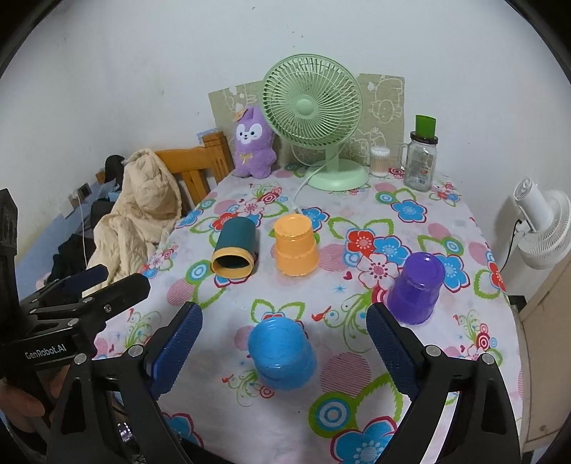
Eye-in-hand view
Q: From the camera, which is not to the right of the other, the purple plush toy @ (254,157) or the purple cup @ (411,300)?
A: the purple plush toy
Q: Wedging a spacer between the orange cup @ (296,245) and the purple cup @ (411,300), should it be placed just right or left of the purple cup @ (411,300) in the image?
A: left
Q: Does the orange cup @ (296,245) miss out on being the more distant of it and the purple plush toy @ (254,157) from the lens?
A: yes
